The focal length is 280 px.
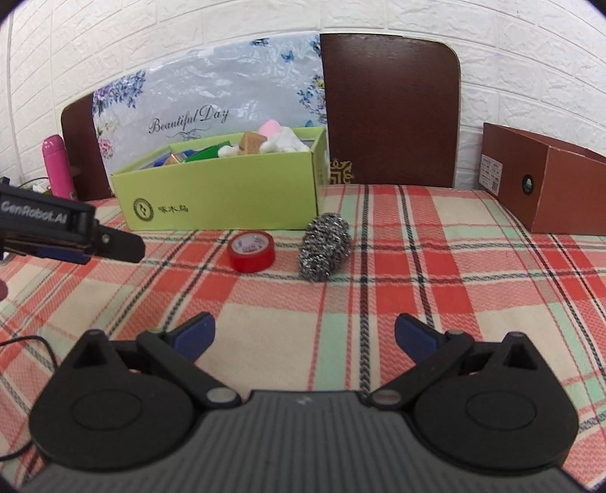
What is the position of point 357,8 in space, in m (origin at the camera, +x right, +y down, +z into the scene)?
(0.083, -0.366, 0.314)

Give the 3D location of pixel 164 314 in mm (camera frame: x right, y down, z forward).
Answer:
(-118, 58, 214)

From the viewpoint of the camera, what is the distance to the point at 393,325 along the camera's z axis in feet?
0.63

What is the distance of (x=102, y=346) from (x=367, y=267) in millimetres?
224

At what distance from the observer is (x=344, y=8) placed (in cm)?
31.8

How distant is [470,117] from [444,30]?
15.3cm

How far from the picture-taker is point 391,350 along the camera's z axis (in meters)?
0.17

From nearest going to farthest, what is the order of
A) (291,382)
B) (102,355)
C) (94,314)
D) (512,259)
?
(102,355), (291,382), (94,314), (512,259)

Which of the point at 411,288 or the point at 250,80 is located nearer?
the point at 411,288

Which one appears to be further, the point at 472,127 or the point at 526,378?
the point at 472,127

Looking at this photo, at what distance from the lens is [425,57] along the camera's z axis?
1.054ft

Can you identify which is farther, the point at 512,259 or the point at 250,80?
the point at 250,80

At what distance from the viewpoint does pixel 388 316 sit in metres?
0.20

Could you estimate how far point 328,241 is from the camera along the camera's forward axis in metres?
0.24

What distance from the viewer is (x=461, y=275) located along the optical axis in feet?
0.75

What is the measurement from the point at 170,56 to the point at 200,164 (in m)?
0.30

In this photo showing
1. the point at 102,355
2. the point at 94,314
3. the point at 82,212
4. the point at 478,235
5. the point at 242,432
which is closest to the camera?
the point at 242,432

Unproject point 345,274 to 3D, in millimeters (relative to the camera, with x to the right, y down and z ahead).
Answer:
(38, 26, 249)

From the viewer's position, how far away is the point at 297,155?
0.27m

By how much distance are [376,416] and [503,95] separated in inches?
20.40

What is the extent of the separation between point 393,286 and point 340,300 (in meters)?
0.05

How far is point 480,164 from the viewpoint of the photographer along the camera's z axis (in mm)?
406

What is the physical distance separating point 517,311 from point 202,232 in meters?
0.34
